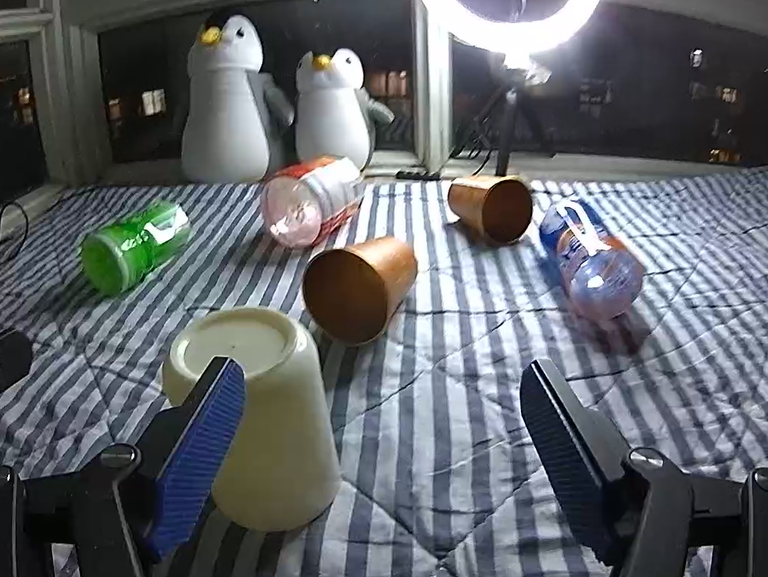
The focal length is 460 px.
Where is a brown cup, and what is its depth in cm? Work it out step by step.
Pixel: (496, 205)
Opposite edges: (452, 210), (532, 210)
Span in pixels = 532 - 452 = 80 px
Physical span ≈ 9.1 cm
Depth = focal length * physical span / span in pixels = 460 * 9.1 / 80 = 52.3 cm
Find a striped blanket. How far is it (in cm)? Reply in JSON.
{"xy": [741, 356], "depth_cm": 27.8}
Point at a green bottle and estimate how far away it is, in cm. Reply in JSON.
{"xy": [123, 252], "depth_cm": 39.6}
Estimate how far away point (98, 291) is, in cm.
41.5
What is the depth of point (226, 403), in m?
0.107
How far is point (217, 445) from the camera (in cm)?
9.7
